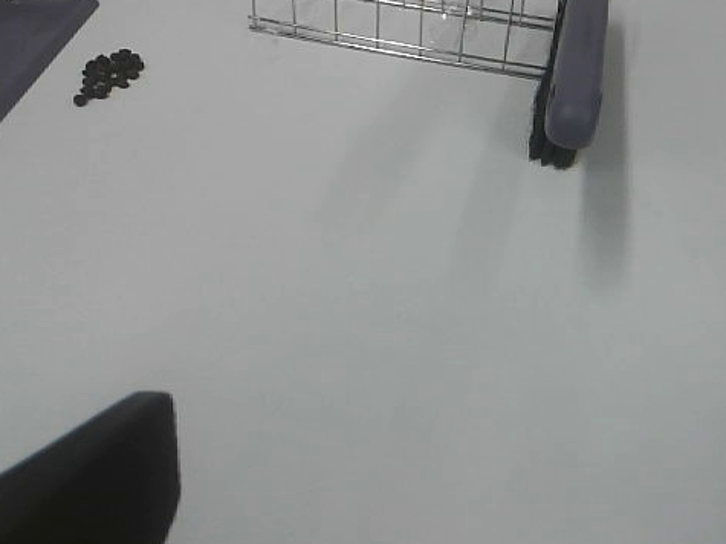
| remaining stroke from the jaw tips to the brush near x=575, y=43 | 35 centimetres |
| sideways and up-down end effector shift to the brush near x=575, y=43 | 7 centimetres right / 2 centimetres up |
